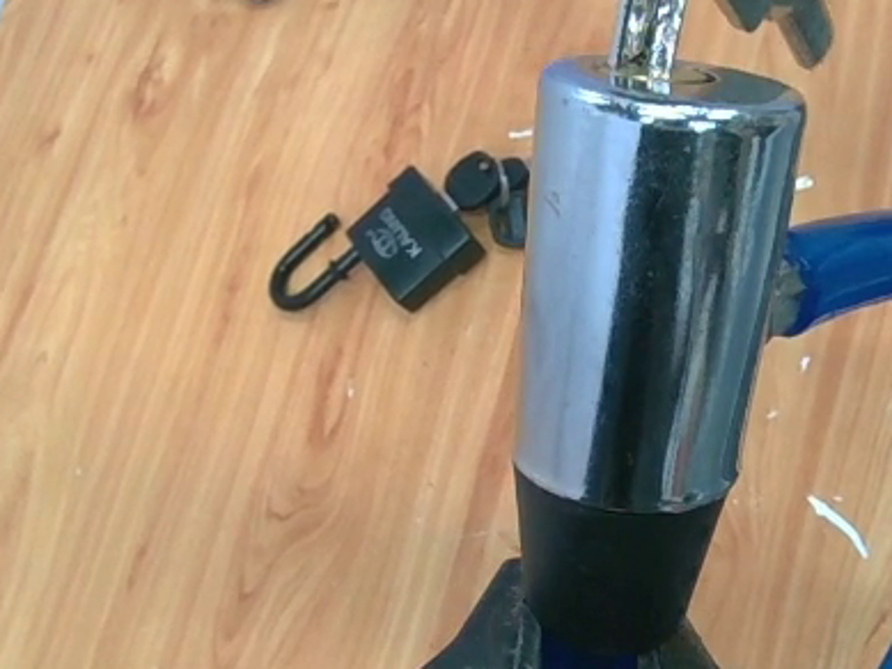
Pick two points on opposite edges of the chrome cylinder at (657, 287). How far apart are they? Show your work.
Real span ≈ 2.3 cm
Opposite edges: (526, 274), (768, 299)
Span in pixels = √((768 − 526)² + (299 − 274)²) = 243 px
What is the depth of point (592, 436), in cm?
9.5
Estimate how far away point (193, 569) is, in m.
0.484
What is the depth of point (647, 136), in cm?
8.1
